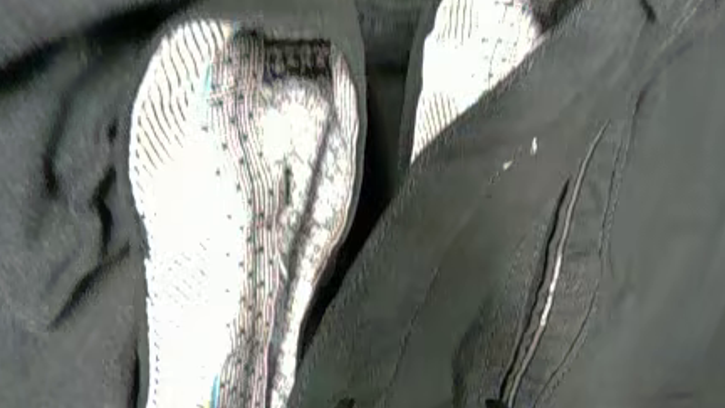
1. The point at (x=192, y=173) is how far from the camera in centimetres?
~12.4cm
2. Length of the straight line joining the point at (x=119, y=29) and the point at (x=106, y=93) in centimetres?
~1.2cm
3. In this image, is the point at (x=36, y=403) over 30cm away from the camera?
No
